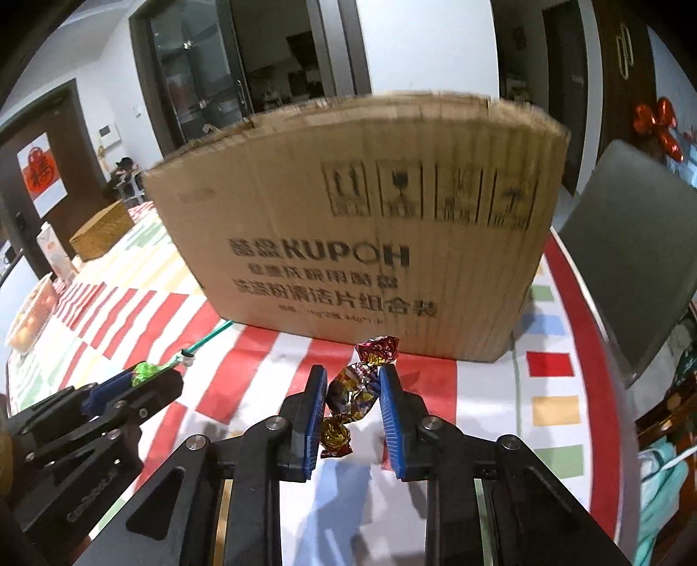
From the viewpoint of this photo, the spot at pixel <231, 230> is 0.132 m away.
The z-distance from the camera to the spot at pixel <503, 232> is 0.090 m.
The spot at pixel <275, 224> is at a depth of 0.122 m.
